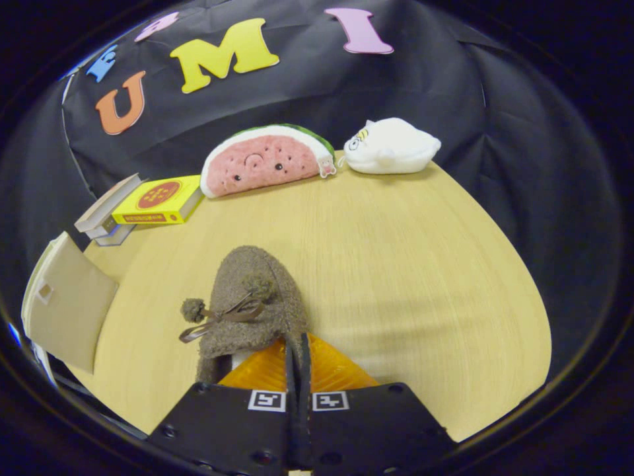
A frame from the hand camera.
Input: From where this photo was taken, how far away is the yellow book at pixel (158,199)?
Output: 0.43 m.
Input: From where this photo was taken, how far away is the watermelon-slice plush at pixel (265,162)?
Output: 0.40 m.
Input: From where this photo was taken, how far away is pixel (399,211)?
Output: 0.30 m.
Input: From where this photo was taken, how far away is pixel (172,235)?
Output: 0.40 m.
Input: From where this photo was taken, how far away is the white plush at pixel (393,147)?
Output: 0.34 m.
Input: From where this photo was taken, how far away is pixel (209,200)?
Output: 0.48 m.
